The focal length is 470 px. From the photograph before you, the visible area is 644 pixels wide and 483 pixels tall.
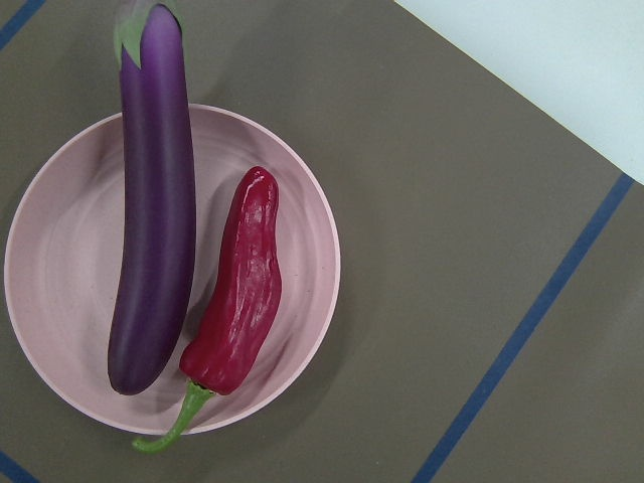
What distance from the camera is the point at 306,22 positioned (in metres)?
0.33

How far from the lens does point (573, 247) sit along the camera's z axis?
317 millimetres

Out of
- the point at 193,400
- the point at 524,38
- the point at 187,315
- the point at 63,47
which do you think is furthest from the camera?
the point at 524,38

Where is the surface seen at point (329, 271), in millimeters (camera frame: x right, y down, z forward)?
(5, 17, 289)

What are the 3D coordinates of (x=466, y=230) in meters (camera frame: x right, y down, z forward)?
(0.098, -0.009, 0.316)

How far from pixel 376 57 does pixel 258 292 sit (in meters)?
0.18

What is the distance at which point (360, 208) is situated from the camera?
315mm

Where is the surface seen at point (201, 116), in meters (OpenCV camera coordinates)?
(-0.076, -0.080, 0.294)

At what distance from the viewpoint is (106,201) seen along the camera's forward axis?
0.30m

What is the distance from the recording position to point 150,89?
0.831 feet

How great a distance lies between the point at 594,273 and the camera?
31.6 centimetres

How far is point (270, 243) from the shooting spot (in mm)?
281

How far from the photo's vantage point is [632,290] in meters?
0.32

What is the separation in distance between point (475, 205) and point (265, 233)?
5.71 inches

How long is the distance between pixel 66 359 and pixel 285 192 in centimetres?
16.9

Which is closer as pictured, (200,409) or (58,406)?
(200,409)

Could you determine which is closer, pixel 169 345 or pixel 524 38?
pixel 169 345

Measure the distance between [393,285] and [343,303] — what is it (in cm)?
3.6

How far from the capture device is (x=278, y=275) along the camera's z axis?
0.921 feet

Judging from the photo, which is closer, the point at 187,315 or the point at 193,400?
the point at 193,400

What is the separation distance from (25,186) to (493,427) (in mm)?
346

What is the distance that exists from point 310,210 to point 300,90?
88 millimetres

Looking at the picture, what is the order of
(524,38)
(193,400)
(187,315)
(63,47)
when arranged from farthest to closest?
(524,38), (63,47), (187,315), (193,400)
